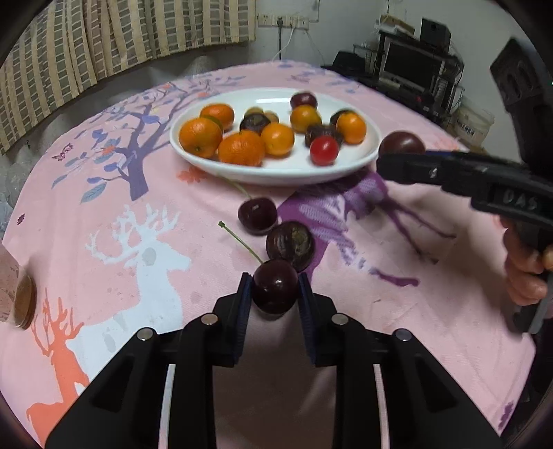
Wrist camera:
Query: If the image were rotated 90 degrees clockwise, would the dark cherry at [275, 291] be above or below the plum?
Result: above
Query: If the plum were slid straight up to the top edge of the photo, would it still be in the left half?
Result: no
